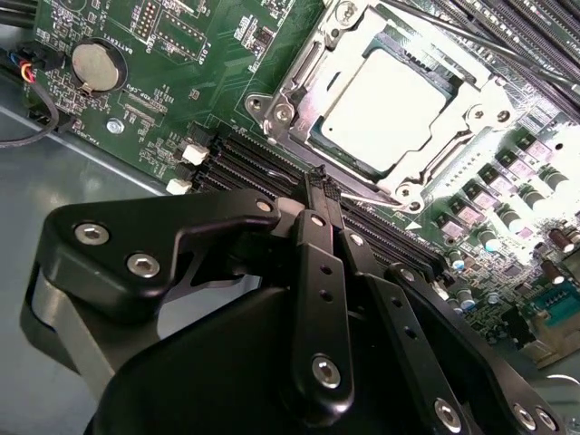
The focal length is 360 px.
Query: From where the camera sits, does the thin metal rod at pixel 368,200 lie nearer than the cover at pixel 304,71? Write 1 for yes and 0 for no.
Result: 0
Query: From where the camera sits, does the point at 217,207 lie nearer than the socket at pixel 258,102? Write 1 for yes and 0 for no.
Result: 1
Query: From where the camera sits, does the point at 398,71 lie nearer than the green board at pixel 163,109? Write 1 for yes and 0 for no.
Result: 1
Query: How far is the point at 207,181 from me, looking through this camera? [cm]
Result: 18cm.
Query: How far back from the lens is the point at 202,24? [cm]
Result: Approximately 15cm.
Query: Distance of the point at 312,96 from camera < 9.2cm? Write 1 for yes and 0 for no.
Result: 0
